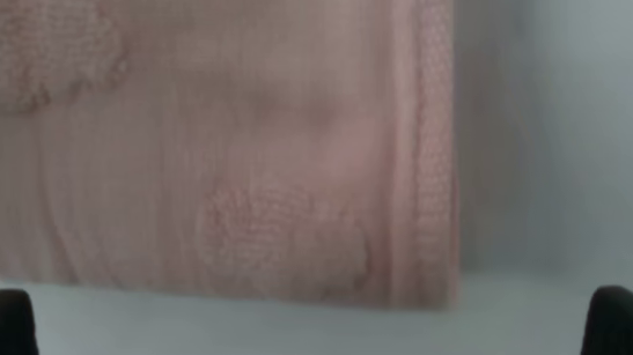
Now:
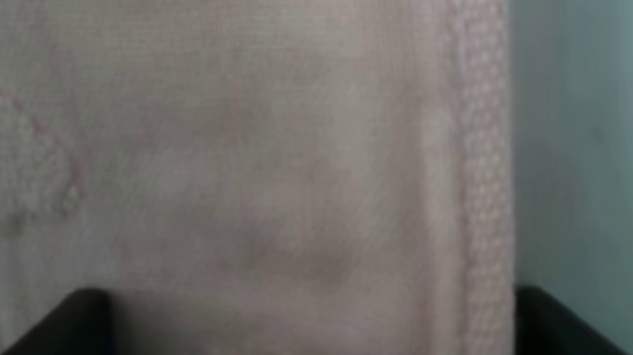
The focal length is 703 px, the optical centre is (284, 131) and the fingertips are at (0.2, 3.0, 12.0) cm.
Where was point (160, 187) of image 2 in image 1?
[193, 60]
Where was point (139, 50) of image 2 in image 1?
out of view
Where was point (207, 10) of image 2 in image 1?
out of view
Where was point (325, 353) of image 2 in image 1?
[312, 184]
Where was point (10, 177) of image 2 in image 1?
[75, 52]
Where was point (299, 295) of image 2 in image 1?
[295, 139]
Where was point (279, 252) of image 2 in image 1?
[280, 108]
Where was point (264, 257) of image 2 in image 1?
[270, 112]
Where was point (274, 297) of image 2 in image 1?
[275, 143]
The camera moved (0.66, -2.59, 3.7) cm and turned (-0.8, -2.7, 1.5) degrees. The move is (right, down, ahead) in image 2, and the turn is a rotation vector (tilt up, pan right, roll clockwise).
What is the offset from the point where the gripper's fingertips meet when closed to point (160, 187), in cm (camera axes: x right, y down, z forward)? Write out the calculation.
In image 1: (193, 60)
Lens distortion: small
Without the rotation = (193, 60) rotated by (0.8, 2.7, -1.5) degrees = (224, 52)
Disparity in y = 52 - 187 = -135 px
Pixels from centre = 52 - 131 = -79 px
Depth = (focal length * move down - pixels from centre * move ahead) / disparity = (703 * (-2.59) - (-79) * 3.7) / (-135) = (-1820.77 - (-292.3)) / (-135) = -1528.47 / (-135) = 11.3 cm
Right of the camera = (x - centre x) * depth / focal length = (160 - 284) * 11.3 / 703 = -2.0 cm
Down from the camera = (y - centre y) * depth / focal length = (187 - 131) * 11.3 / 703 = 0.9 cm
From the fingertips = (right, down, depth) - fingertips = (-2.0, 0.9, 11.3) - (0.2, 3.0, 12.0) = (-2.2, -2.1, -0.7) cm
Would the fingertips close on that exact spot? no
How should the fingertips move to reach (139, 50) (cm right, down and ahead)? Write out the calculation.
In image 1: out of view, so can't triangulate
Depth by eye ~ 10.6 cm
Right of the camera = (x - centre x) * depth / focal length = (139 - 284) * 10.6 / 703 = -2.2 cm
Down from the camera = (y - centre y) * depth / focal length = (50 - 131) * 10.6 / 703 = -1.2 cm
From the fingertips = (right, down, depth) - fingertips = (-2.2, -1.2, 10.6) - (0.2, 3.0, 12.0) = (-2.4, -4.2, -1.4) cm
Would the fingertips close on that exact spot? no
